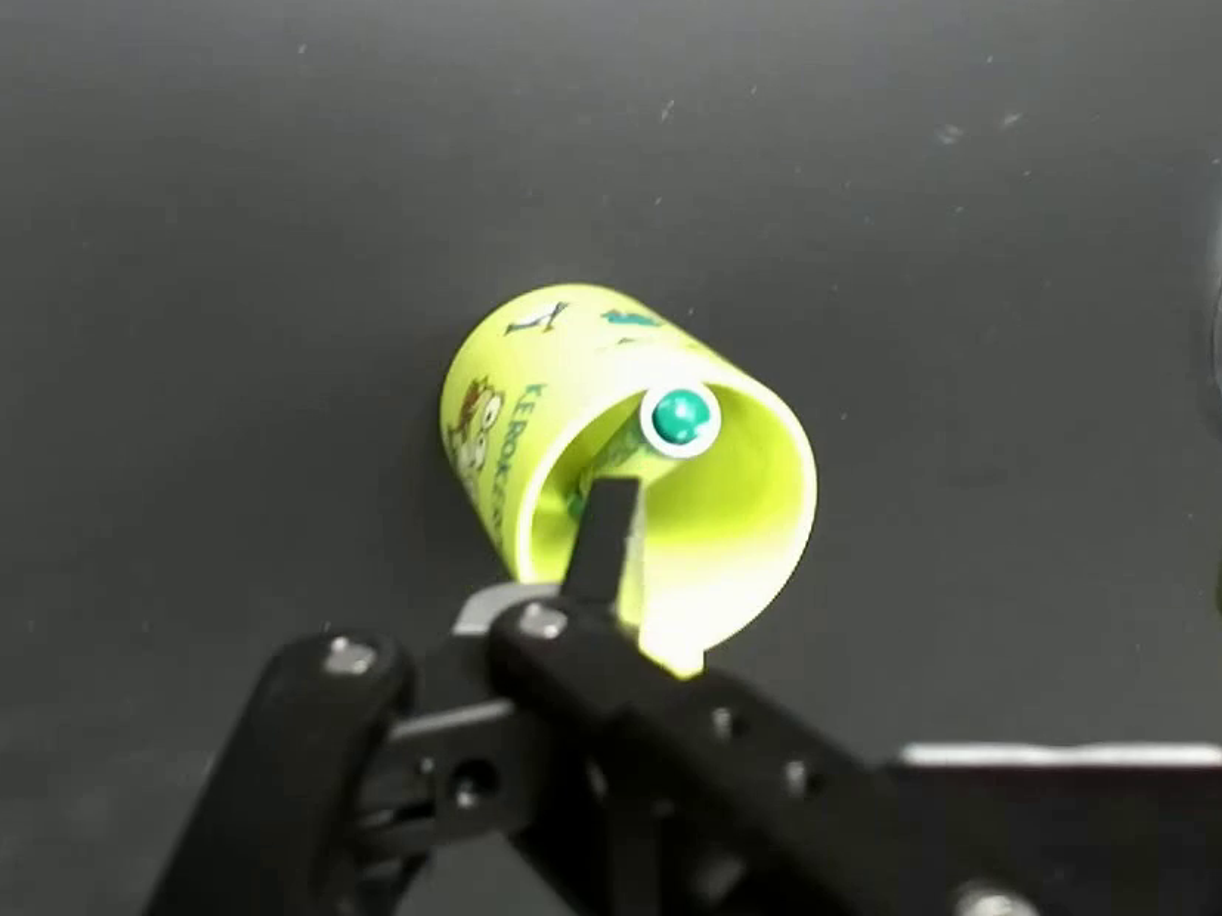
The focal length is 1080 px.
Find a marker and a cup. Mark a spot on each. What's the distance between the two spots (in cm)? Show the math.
Marker: at (670, 430), depth ≈ 29.7 cm
Cup: at (559, 367), depth ≈ 29.1 cm
Difference in the image plane ≈ 3.4 cm
Depth difference = 29.7 - 29.1 = 0.6 cm
Straight-line distance = √(difference in the image plane² + depth difference²) = √(3.4² + 0.6²) = 3.5 cm
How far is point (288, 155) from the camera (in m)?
0.30
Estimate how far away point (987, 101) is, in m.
0.40
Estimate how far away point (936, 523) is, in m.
0.46
